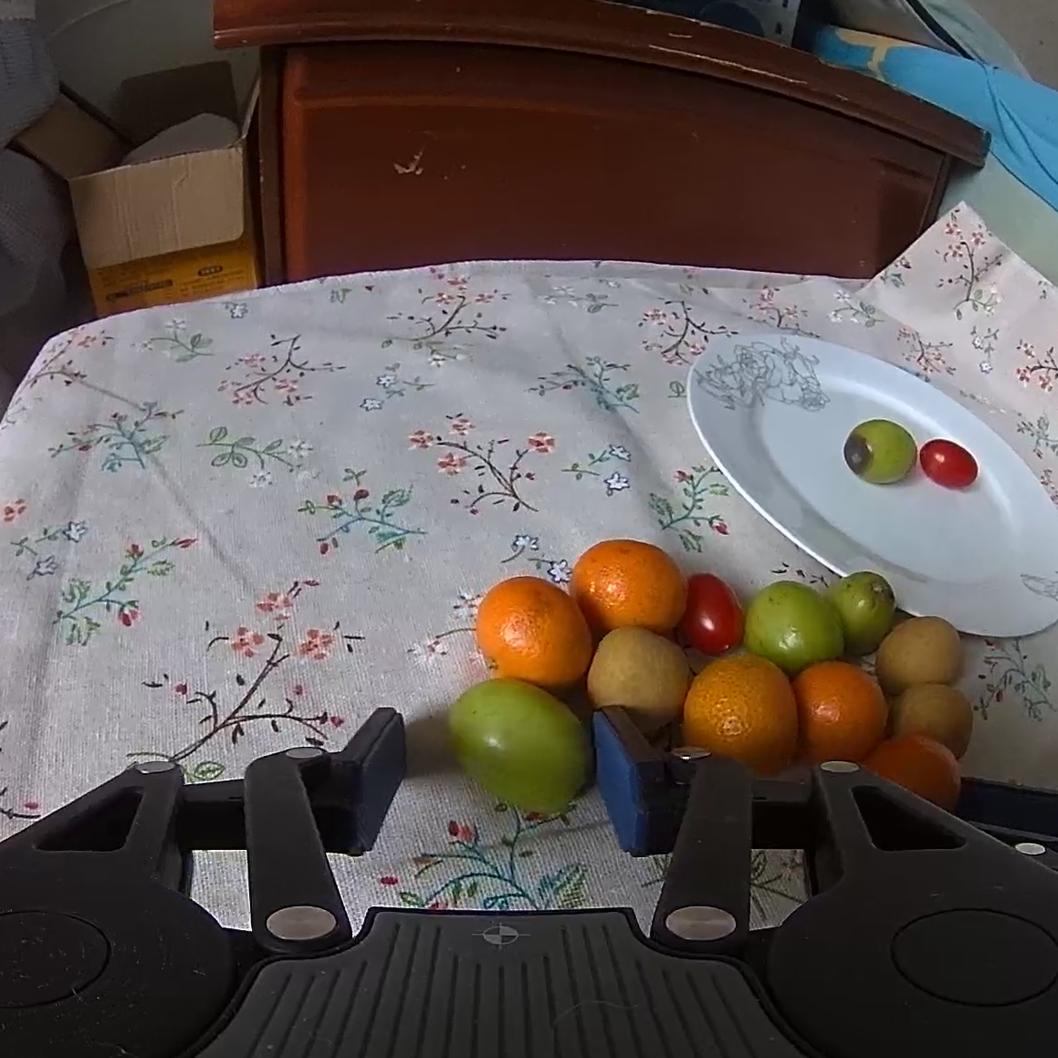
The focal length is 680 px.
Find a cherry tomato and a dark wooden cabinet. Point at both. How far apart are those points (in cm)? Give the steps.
Cherry tomato: pixel (711, 611), depth: about 19.3 cm
Dark wooden cabinet: pixel (592, 150), depth: about 31.5 cm
Gap across the image: about 23.4 cm
Depth gap = 31.5 - 19.3 = 12.2 cm
Distance = sqrt(gap across the image^2 + depth gap^2) = sqrt(23.4^2 + 12.2^2) = 26.4 cm
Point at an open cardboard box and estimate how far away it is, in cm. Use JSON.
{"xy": [163, 214], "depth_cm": 37.7}
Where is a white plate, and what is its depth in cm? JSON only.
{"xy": [912, 570], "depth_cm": 22.9}
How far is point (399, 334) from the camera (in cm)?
31.1
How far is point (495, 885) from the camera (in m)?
0.145
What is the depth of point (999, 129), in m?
0.313
